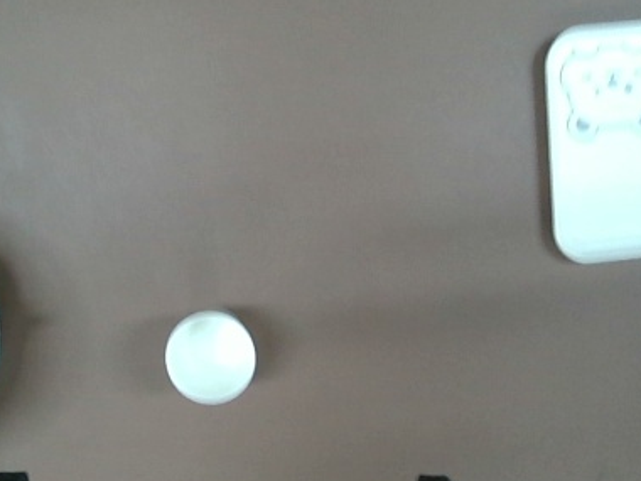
Estimate how far from the lens point (24, 56) is. Depth: 59.4 cm.
Estimate how far from the lens point (613, 250) is. Depth: 67.0 cm.
Estimate how far from the lens point (292, 139) is. Depth: 62.9 cm.
Estimate how far from the lens point (157, 145) is. Depth: 61.4 cm.
Estimate how far from the lens point (366, 313) is. Depth: 65.0 cm.
